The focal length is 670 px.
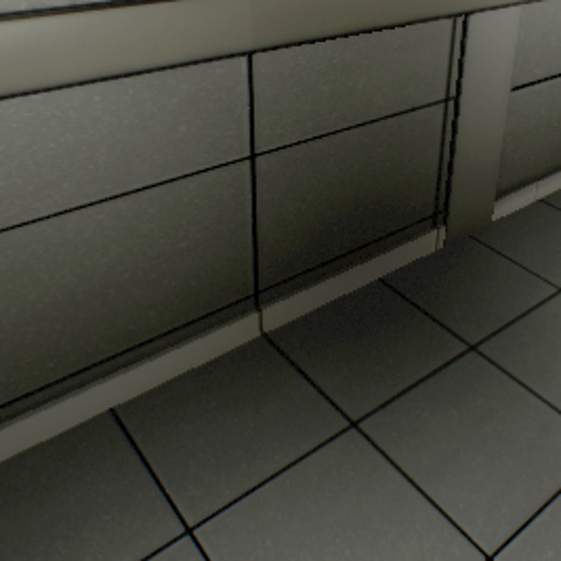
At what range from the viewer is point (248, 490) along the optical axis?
6.17 feet

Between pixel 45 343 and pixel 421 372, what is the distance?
3.51ft

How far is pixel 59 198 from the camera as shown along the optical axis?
1715 millimetres

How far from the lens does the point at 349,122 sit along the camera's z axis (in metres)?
2.11

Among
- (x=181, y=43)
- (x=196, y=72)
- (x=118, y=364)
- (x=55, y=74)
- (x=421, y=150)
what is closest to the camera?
(x=55, y=74)

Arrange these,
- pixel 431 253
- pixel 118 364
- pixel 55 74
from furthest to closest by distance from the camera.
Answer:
1. pixel 431 253
2. pixel 118 364
3. pixel 55 74

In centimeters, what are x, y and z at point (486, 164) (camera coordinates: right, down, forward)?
(84, -46, 261)

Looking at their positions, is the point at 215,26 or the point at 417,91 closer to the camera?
the point at 215,26

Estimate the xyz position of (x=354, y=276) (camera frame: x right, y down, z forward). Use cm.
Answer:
(28, -3, 247)

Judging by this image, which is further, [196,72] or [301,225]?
[301,225]

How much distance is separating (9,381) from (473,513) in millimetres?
1208

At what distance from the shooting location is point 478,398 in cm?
207

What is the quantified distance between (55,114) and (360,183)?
3.42 feet

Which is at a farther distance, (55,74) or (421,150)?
(421,150)

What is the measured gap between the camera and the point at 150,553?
1.77 m

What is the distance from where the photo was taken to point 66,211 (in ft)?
5.71

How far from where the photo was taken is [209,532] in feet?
5.90

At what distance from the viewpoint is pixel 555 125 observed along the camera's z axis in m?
2.82

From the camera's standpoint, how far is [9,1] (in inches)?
55.6

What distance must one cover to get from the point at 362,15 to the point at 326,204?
646 millimetres

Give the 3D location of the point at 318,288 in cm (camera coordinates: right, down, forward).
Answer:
(14, 2, 239)

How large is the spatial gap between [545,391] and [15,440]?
1474 millimetres

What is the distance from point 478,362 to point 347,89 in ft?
3.17
